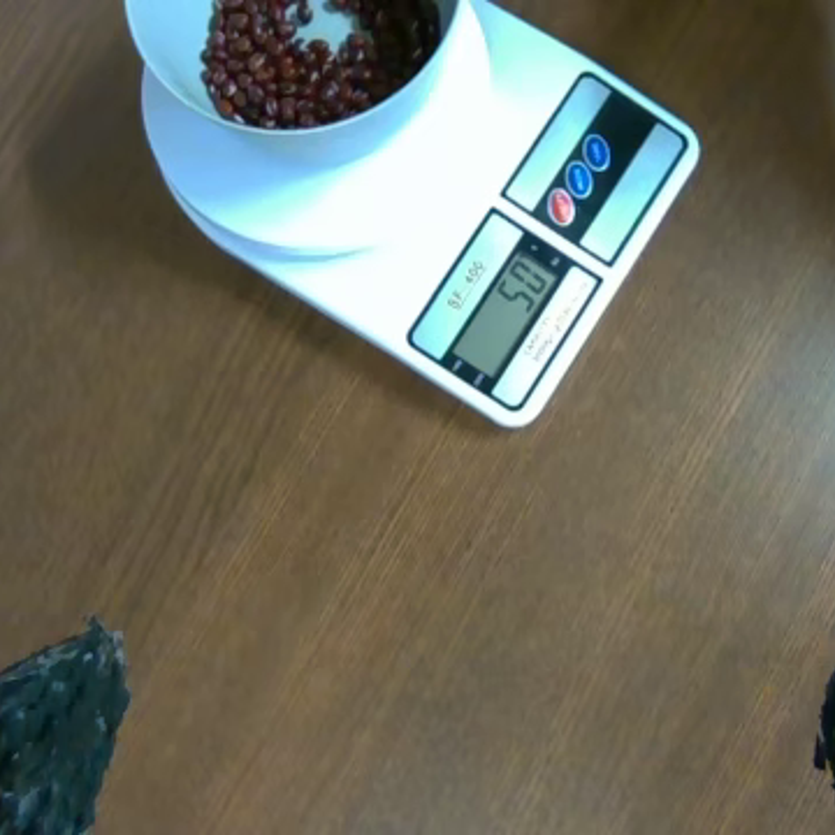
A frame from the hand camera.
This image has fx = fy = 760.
the scale at (532, 288) lateral side relative to the gripper: Right.
tool-frame planar end effector move to the beans at (288, 59): 0.08 m left, 0.07 m up.
remaining stroke from fingertips to the scale at (532, 288): 0.24 m.
